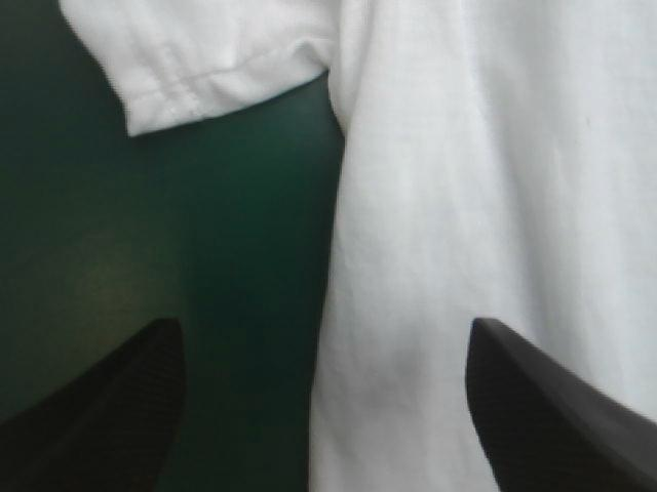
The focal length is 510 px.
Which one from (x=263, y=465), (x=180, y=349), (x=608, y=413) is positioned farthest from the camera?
(x=263, y=465)

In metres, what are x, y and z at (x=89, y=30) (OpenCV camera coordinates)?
(-0.060, -0.049, 0.131)

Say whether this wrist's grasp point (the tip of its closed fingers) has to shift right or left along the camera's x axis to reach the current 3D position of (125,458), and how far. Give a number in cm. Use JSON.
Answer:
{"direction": "left", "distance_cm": 3.6}

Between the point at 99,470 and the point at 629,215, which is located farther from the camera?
the point at 629,215

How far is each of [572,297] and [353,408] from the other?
6.8 centimetres

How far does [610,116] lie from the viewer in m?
0.14

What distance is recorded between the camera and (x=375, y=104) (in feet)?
0.44

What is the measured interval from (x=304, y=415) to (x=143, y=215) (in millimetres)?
73

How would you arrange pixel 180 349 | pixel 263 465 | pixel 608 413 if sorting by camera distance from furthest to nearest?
1. pixel 263 465
2. pixel 180 349
3. pixel 608 413

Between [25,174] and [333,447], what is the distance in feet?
0.37

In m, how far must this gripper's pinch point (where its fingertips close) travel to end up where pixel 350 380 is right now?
0.03

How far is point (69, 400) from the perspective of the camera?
8.2 cm

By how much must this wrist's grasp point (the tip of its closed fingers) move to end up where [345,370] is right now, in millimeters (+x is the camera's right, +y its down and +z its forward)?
(4, 10, 20)

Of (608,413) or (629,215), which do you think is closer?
(608,413)

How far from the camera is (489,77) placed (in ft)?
0.44

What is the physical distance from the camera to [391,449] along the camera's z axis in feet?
0.47

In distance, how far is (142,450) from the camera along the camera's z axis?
96 mm

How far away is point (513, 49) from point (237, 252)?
0.300ft

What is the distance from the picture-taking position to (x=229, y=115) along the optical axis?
0.447ft

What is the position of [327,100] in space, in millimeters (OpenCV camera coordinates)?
(1, -32, 136)

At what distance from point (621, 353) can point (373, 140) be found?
9.1 centimetres

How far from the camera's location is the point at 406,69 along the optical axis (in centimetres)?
13.5

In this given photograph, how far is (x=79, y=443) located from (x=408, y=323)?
3.50 inches

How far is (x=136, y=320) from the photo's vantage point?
14.3 centimetres

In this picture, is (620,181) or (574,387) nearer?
(574,387)

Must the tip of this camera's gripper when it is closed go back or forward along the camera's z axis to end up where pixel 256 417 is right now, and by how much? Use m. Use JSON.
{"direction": "forward", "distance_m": 0.026}

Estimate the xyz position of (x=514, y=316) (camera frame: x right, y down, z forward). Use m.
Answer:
(0.053, 0.027, 0.142)
